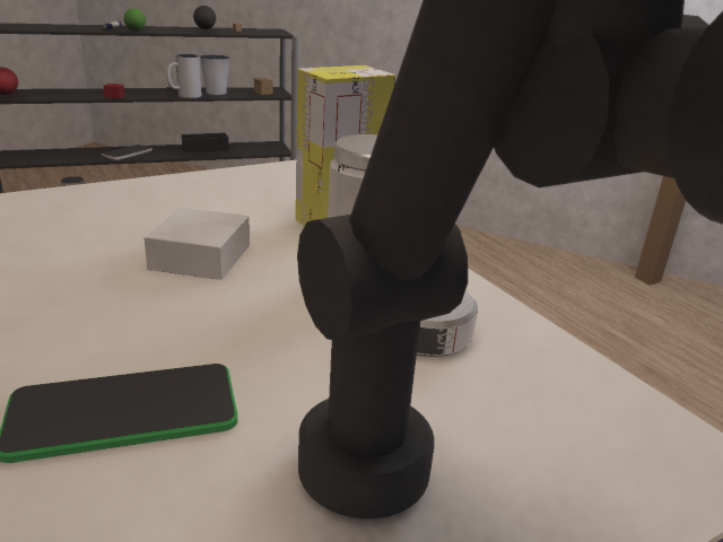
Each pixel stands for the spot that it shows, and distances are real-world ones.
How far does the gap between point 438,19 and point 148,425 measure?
12.98 inches

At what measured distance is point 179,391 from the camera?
0.471 m

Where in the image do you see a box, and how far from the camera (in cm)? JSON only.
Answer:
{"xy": [198, 243], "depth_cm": 63.1}

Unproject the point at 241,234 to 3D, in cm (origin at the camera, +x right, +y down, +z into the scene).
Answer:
(-12.7, -3.9, 68.2)

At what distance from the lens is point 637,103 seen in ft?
0.695

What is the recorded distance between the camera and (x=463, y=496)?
0.408 metres

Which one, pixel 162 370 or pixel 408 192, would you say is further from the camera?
pixel 162 370

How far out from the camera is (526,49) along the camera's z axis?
0.234 metres

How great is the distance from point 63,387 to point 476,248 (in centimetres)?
251.0

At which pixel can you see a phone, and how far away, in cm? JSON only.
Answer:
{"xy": [116, 411], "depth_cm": 44.7}

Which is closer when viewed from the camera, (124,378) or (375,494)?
(375,494)

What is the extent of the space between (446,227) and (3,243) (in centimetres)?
56.8

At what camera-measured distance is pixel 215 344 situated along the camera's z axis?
0.541m

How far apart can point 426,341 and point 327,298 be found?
8.39 inches

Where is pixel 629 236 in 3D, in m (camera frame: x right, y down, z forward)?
(1.147, -0.147, 2.763)

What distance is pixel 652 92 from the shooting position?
0.207 m

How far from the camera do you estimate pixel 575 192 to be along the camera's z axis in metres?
2.791

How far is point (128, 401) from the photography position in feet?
1.500

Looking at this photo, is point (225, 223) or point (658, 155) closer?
point (658, 155)
